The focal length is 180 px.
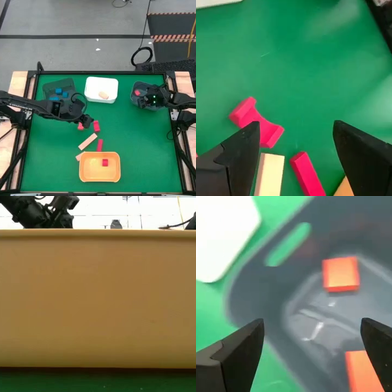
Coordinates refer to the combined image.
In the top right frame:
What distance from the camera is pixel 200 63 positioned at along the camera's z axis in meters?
0.198

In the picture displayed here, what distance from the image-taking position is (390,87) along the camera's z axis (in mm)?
443

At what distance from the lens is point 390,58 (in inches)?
18.48

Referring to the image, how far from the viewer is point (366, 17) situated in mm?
438

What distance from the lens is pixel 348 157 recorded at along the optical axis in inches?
3.48

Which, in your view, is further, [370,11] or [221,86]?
[370,11]

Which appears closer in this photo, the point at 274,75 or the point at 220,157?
the point at 220,157

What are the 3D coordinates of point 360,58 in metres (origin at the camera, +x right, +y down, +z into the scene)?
(0.141, -0.085, 0.391)

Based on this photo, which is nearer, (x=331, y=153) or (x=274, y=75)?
(x=274, y=75)

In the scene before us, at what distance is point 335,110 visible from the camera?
31.6cm

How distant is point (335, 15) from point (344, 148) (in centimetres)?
34.1

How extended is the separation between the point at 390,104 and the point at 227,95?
0.375 metres

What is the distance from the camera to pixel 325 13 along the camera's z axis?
349 mm

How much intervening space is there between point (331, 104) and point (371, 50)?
7.82 inches

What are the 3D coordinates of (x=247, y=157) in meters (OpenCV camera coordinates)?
(-0.021, 0.027, 0.078)

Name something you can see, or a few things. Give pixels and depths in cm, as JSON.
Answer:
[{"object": "red bar", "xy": [306, 173], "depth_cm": 24.8}, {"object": "pink arch-shaped wooden block", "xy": [265, 129], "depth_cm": 22.0}, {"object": "pale tan bar", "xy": [269, 173], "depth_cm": 21.8}]

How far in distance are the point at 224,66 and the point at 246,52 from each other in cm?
3.9

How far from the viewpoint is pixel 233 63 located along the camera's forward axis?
0.222 meters
